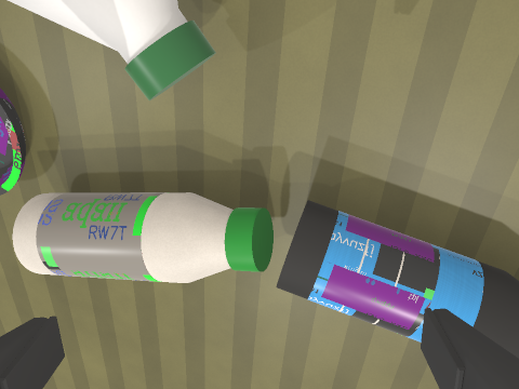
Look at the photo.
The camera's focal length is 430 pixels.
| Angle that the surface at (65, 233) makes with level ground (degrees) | 36 degrees |
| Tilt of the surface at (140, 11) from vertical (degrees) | 44 degrees |
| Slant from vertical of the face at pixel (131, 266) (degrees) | 86 degrees |
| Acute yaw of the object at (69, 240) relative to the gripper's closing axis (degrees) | 8 degrees |
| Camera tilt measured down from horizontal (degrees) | 54 degrees |
